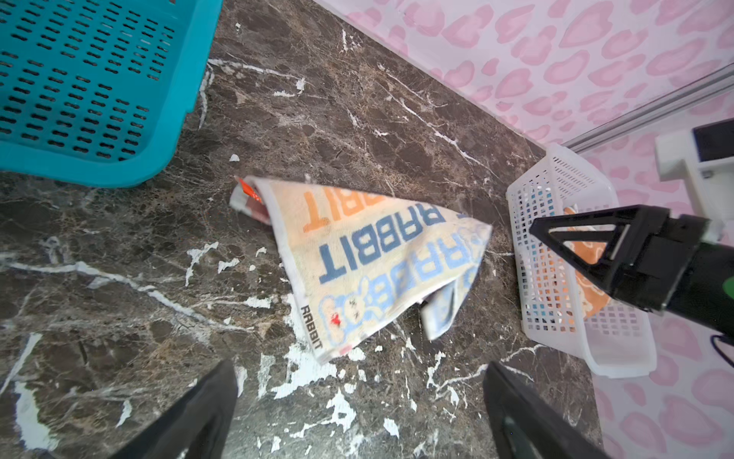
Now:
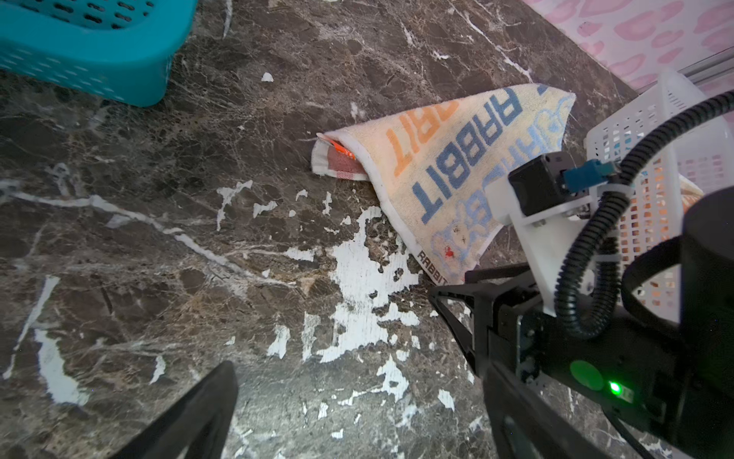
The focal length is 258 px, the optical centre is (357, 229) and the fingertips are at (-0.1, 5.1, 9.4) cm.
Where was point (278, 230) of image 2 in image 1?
[240, 282]
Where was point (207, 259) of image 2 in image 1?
[175, 311]
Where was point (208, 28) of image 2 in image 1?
[186, 123]
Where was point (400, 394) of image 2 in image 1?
[348, 424]
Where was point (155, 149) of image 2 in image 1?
[135, 221]
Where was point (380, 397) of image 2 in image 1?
[329, 428]
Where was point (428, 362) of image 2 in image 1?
[373, 393]
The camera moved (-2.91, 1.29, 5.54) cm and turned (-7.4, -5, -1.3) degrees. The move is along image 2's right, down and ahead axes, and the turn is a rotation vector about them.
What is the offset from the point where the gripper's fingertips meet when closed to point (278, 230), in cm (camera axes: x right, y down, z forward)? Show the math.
Match in image 1: (240, 282)
Lens distortion: small, but non-square pixels can throw off triangulation
Estimated depth ≈ 21.8 cm
Right of the camera = (x - centre x) × depth / focal length = (278 - 357) × 21.8 / 258 = -6.7 cm
Down from the camera = (y - centre y) × depth / focal length = (230 - 229) × 21.8 / 258 = 0.1 cm
Offset = (right, down, depth) - fingertips = (-6.7, 0.1, 21.8) - (-0.1, 5.1, 9.4) = (-6.6, -5.0, 12.4) cm
Would the fingertips close on that exact spot? no
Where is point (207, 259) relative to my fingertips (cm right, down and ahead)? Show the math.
Match in image 1: (175, 311)
Lens distortion: small, but non-square pixels can throw off triangulation
Estimated depth ≈ 19.5 cm
Right of the camera ≈ -11.4 cm
Down from the camera ≈ 2.1 cm
Offset = (right, down, depth) - fingertips = (-11.4, 2.1, 19.5) - (-0.1, 5.1, 9.4) = (-11.3, -3.0, 10.1) cm
Would the fingertips close on that exact spot? no
